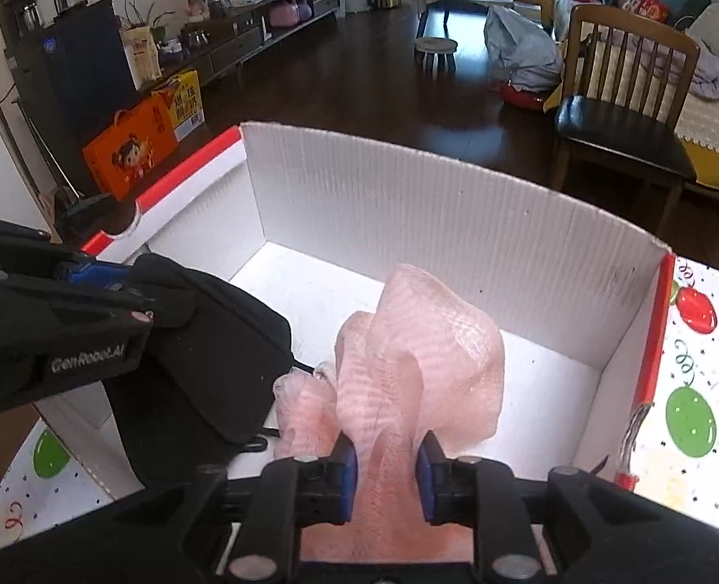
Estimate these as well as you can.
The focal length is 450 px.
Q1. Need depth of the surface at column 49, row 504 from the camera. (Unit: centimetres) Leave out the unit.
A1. 21.9

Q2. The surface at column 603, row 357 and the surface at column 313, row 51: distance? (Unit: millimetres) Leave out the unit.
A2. 3139

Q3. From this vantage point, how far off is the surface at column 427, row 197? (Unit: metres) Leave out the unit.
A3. 0.252

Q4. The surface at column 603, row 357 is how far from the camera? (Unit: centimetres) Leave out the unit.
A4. 24.6

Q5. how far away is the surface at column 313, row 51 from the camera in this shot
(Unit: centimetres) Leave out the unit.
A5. 281.5

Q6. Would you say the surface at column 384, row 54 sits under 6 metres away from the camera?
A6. Yes.

